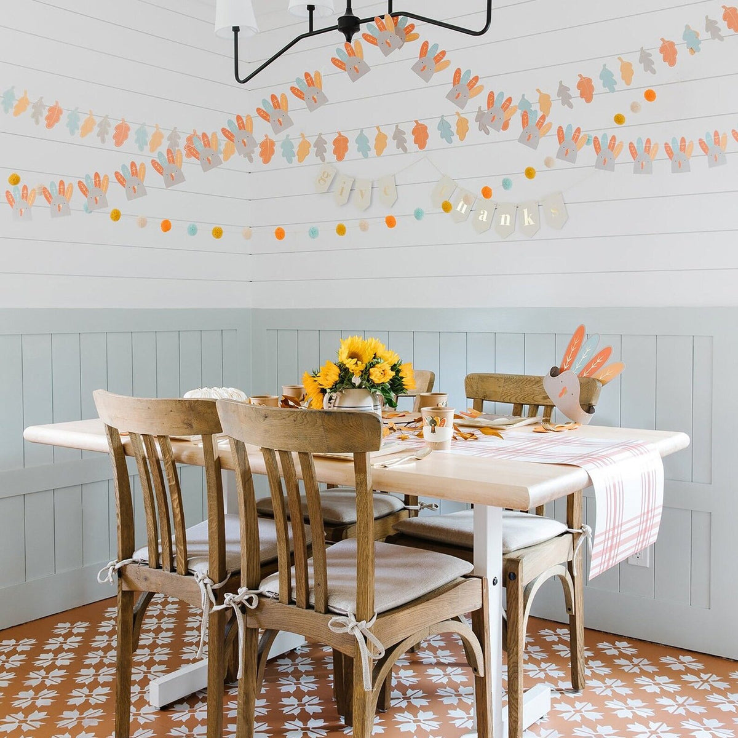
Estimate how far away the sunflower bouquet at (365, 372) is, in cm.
215.2
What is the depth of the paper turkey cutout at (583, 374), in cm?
243.9
